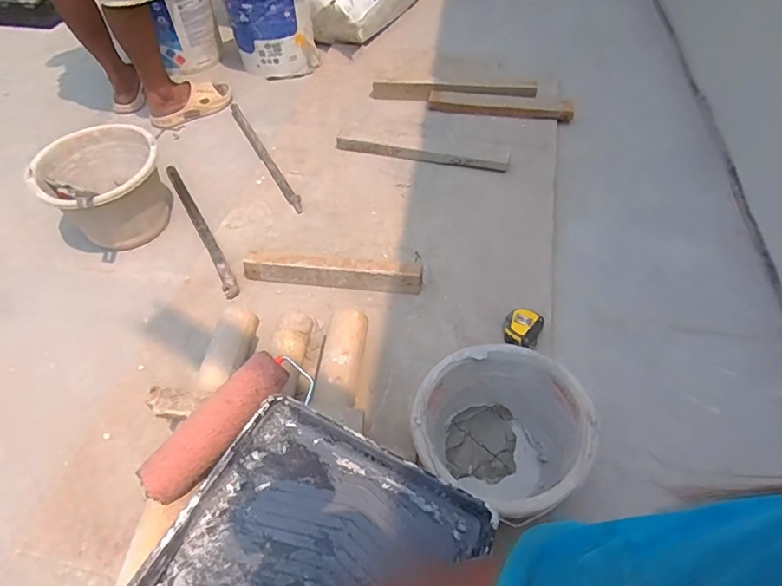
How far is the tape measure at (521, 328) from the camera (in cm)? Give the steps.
Opposite edges: (504, 322), (542, 330)
Real size ≈ 7.6 cm
Apparent size = √((542 − 504)² + (330 − 322)²) = 39 px
Focal length ≈ 490 px
Distance = focal length × real size ÷ apparent size = 490 × 7.6 ÷ 39 = 95.5 cm
